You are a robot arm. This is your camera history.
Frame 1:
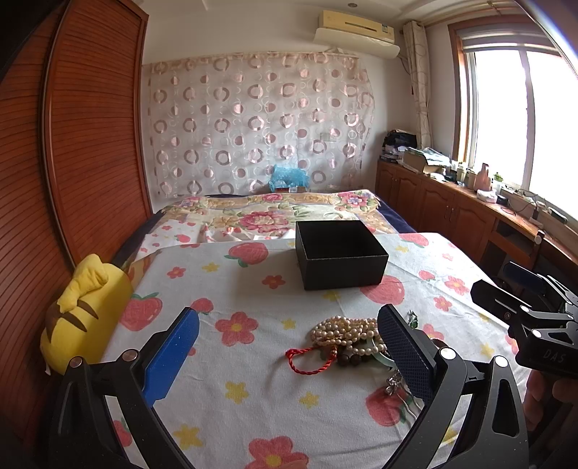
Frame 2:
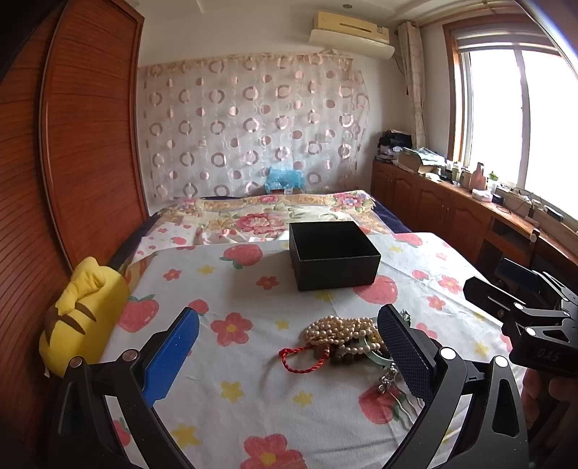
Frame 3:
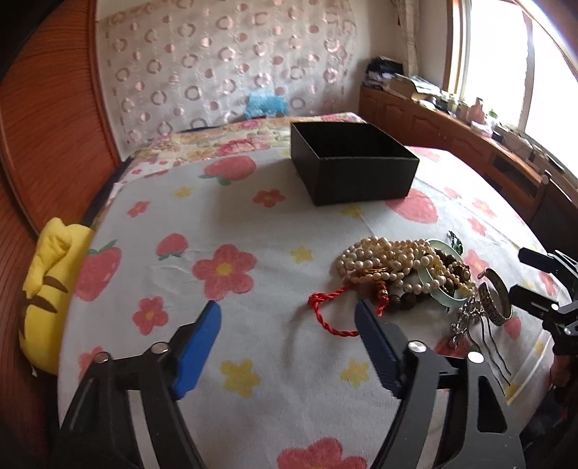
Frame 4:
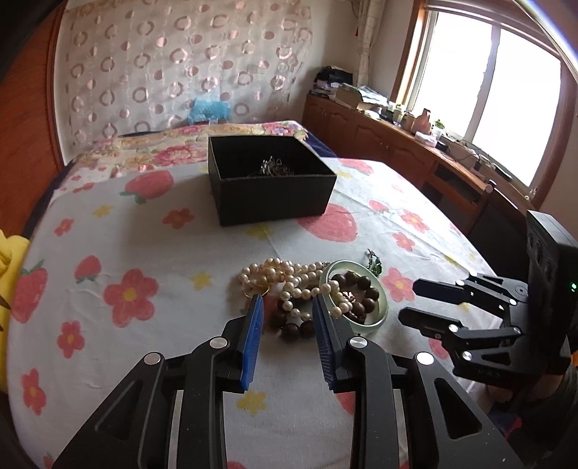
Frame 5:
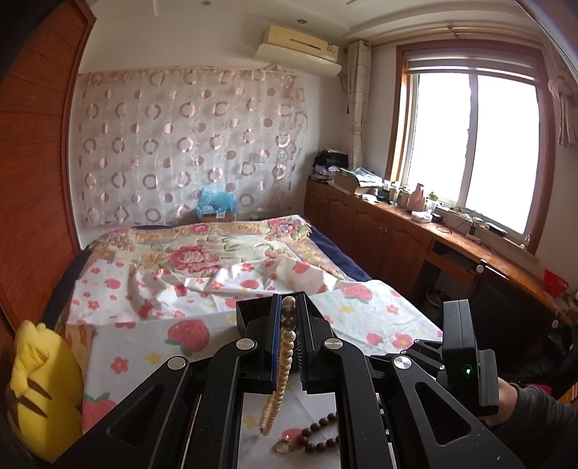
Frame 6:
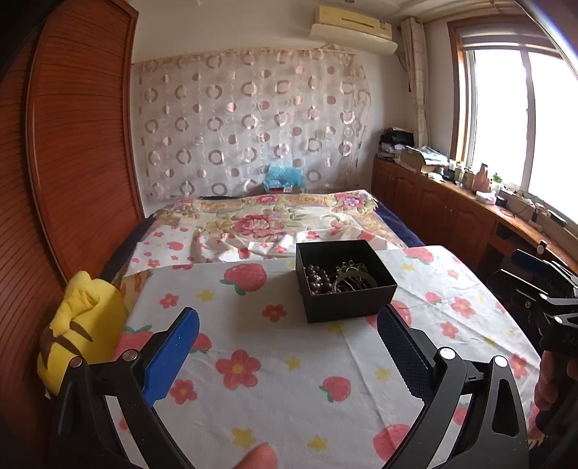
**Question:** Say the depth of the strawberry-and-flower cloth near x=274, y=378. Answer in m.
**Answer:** 0.2

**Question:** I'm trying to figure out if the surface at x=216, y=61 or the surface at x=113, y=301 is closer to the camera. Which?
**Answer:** surface at x=113, y=301

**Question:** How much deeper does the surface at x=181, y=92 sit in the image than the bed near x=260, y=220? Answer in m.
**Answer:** 0.3

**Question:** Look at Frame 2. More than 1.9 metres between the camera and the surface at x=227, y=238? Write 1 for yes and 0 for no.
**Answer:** 0

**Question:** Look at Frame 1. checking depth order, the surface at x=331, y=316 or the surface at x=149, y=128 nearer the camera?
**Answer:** surface at x=331, y=316

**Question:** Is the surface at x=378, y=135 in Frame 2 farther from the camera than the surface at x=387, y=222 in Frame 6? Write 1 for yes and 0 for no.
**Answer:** 1

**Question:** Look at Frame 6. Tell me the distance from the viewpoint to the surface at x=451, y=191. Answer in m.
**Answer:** 1.2

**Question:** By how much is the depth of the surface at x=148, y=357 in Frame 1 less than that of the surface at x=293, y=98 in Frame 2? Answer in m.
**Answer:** 1.7

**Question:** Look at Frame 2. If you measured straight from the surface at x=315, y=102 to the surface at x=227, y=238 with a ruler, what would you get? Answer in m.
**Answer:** 1.7

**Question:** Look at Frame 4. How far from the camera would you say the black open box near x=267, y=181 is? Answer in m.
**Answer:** 0.2

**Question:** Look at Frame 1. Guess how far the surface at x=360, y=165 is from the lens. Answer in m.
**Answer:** 2.2

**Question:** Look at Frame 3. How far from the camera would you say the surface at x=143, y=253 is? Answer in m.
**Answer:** 0.2

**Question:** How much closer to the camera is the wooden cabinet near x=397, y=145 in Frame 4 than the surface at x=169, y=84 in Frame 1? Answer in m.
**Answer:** 0.2

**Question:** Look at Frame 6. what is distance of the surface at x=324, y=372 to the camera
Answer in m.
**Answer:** 0.2

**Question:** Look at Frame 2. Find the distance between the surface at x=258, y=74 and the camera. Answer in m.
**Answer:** 1.6

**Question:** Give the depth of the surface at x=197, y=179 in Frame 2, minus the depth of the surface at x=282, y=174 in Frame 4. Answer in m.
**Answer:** 1.7

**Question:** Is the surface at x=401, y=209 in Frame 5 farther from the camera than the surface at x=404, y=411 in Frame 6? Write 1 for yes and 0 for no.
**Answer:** 1

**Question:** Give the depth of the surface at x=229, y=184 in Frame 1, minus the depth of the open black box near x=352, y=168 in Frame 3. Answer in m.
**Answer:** 1.9

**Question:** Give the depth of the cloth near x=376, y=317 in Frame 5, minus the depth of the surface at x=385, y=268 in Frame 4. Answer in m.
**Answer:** 0.2

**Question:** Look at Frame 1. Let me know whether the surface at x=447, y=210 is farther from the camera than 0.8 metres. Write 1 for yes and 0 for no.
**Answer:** 1

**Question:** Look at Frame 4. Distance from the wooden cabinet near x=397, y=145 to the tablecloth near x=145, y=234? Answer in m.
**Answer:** 1.5

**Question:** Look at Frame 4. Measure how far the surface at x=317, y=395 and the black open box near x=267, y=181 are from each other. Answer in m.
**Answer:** 0.2

